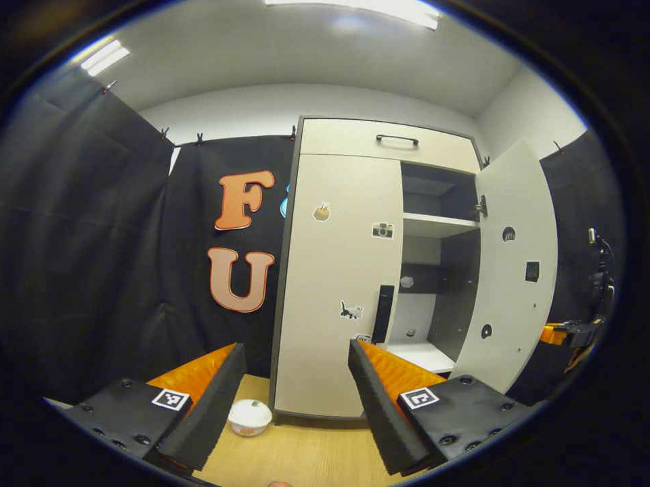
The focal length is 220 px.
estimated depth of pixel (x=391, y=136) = 48.8 centimeters
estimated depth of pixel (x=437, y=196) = 72.9 centimeters
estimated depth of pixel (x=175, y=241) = 94.0 centimeters
